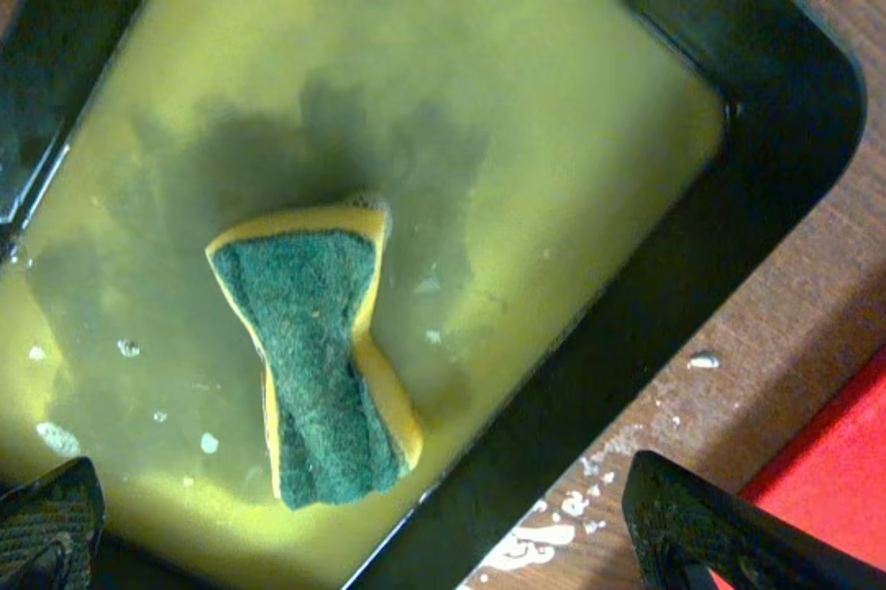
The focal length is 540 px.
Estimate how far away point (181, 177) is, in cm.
16.7
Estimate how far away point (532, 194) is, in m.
0.176
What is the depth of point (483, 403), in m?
0.198
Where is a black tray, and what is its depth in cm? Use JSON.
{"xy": [786, 79], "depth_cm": 14.4}
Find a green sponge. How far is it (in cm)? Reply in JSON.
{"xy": [294, 261], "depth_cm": 14.7}
